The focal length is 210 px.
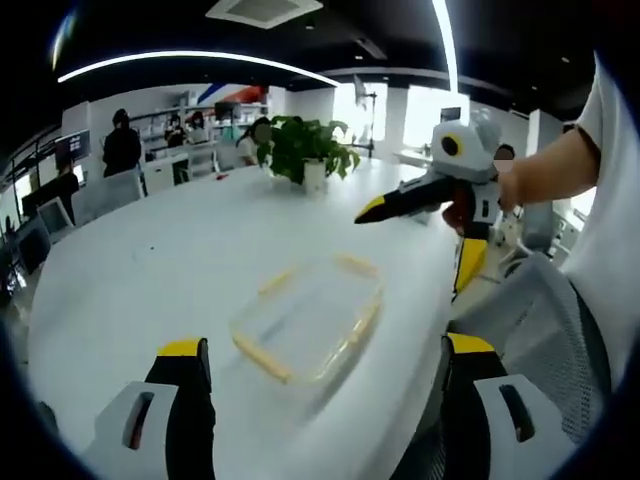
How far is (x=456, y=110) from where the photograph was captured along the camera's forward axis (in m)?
2.00

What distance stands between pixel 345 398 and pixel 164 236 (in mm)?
546

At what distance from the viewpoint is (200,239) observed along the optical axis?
439mm

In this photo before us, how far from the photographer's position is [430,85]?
3.73 m

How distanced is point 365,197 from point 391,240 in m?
0.32

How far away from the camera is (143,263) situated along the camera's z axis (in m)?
0.34

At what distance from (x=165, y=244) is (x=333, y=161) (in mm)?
623

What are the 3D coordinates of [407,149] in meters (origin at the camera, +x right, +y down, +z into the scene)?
(2.071, -2.310, 4.737)

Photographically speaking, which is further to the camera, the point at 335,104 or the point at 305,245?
the point at 335,104

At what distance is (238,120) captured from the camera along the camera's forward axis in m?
3.56

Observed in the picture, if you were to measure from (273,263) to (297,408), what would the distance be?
0.26 metres

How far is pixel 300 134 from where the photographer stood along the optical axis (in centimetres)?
66.1

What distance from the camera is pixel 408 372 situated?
0.20m

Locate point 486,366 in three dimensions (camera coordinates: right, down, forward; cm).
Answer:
(6.8, 5.3, 5.8)

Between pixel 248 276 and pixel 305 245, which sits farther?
pixel 305 245

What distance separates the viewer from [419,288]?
0.34 meters

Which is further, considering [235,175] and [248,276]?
[235,175]

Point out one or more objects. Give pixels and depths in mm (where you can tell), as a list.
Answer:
- potted green plant [303, 148]: 662 mm
- round white table [150, 290]: 277 mm
- clear rectangular plastic food container [308, 320]
